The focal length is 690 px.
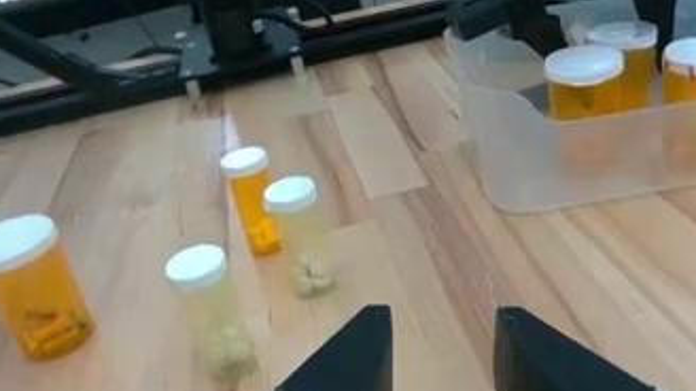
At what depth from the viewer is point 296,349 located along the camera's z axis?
13.10 inches

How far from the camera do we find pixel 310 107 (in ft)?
2.004

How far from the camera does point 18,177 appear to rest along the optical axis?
60.0 centimetres

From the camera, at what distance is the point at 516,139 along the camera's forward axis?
0.370 metres

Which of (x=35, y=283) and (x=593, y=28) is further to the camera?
(x=593, y=28)

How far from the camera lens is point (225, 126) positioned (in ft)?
1.997

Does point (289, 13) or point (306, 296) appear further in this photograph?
point (289, 13)

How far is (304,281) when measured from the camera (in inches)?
14.38

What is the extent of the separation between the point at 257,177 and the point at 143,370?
119 mm

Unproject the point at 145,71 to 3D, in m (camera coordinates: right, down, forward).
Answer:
(-0.209, -0.128, 0.725)

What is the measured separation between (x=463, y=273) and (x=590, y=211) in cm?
8.8

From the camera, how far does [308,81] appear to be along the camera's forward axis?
673 millimetres

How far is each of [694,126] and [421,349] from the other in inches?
7.81

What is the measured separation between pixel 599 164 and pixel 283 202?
178mm

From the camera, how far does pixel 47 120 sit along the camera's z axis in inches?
27.65

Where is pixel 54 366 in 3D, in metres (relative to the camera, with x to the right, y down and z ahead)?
(-0.152, 0.089, 0.361)

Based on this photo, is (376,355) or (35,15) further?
(35,15)
